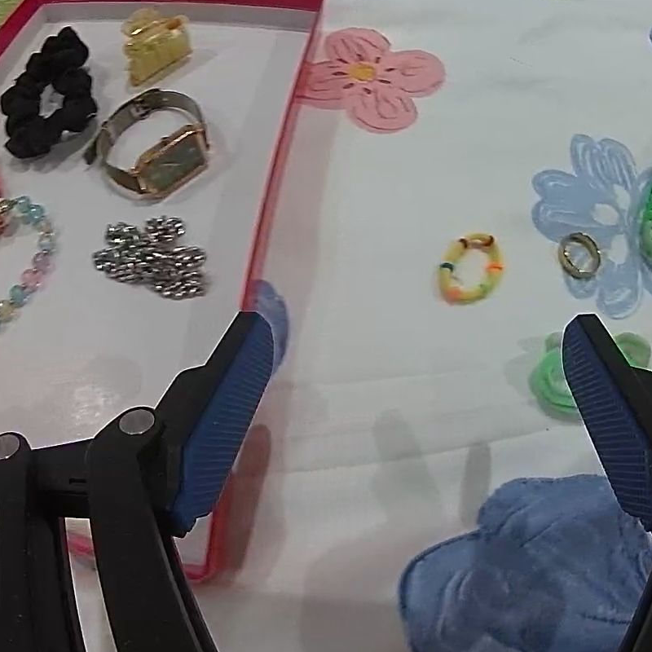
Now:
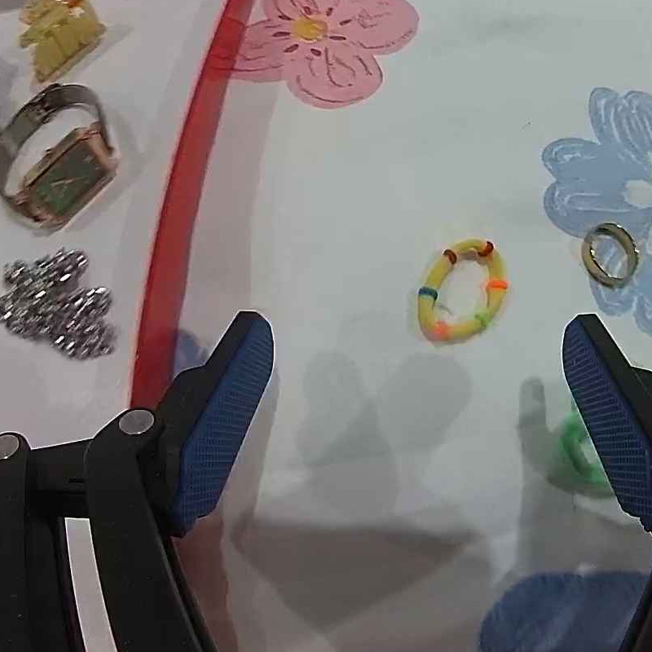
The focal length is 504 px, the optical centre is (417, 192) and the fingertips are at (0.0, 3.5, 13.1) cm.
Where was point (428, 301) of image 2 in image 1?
[446, 272]
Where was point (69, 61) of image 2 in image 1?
[161, 72]
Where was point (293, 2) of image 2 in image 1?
[349, 49]
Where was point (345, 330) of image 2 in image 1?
[385, 288]
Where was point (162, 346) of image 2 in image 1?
[251, 291]
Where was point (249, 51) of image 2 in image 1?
[316, 84]
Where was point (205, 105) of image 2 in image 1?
[290, 124]
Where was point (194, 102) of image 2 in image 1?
[285, 122]
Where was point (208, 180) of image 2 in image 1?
[285, 177]
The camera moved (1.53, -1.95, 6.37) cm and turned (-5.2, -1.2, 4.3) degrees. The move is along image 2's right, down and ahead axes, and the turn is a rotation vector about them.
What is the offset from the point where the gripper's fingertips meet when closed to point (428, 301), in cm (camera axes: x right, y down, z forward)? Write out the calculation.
Same point in image 1: (446, 272)
Lens distortion: small
With the camera's turn undone = (446, 272) rotated by (5.2, 1.2, -4.3) degrees = (460, 223)
Parallax in y = 223 - 301 = -78 px
Pixels from centre = 223 - 192 = 31 px
Depth = (focal length * move down - pixels from centre * move ahead) / parallax = (504 * (-1.95) - 31 * 6.37) / (-78) = (-982.8 - 197.47) / (-78) = -1180.27 / (-78) = 15.1 cm
Right of the camera = (x - centre x) * depth / focal length = (428 - 417) * 15.1 / 504 = 0.3 cm
Down from the camera = (y - centre y) * depth / focal length = (301 - 192) * 15.1 / 504 = 3.3 cm
Offset = (right, down, depth) - fingertips = (0.3, 3.3, 15.1) - (0.0, 3.5, 13.1) = (0.3, -0.2, 2.0) cm
Would the fingertips close on that exact spot? no
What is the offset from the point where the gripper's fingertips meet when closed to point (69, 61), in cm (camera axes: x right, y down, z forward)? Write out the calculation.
Same point in image 1: (161, 72)
Lens distortion: too large to triangulate
Estimated depth ≈ 18.5 cm
Right of the camera ≈ -16.0 cm
Down from the camera ≈ -6.0 cm
Offset = (right, down, depth) - fingertips = (-16.0, -6.0, 18.5) - (0.0, 3.5, 13.1) = (-16.0, -9.5, 5.4) cm
Would the fingertips close on that exact spot? no
